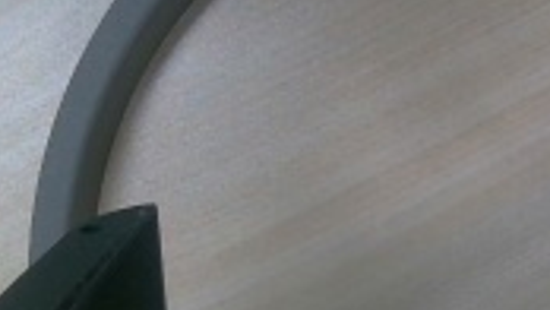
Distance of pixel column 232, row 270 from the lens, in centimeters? 15.7 cm.
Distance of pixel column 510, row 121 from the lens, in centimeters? 15.6 cm.
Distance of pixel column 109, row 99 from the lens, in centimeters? 14.7 cm.
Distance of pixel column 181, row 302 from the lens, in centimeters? 15.7 cm.
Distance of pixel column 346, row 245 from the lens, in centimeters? 15.6 cm.
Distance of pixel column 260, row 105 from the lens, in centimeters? 15.7 cm.
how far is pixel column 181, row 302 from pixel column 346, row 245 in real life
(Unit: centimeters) 4.0 cm.
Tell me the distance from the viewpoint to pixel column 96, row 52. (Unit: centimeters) 14.4 cm.
